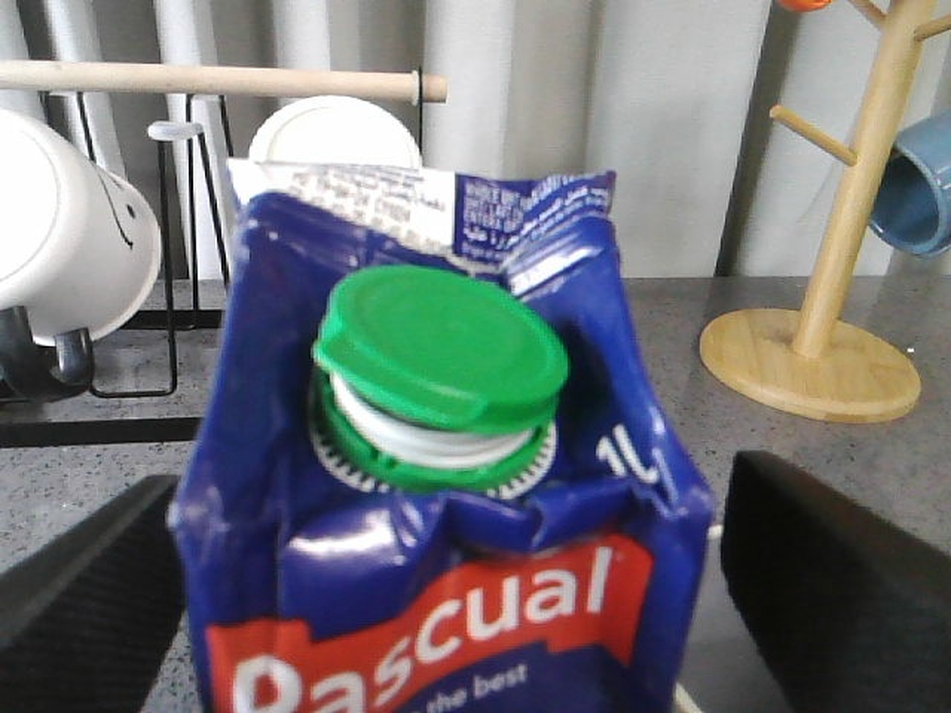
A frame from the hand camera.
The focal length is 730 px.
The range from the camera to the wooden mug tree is 46.6 centimetres.
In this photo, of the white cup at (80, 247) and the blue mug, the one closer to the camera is the white cup.
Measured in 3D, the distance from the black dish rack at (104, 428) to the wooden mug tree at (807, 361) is 41.2 centimetres.
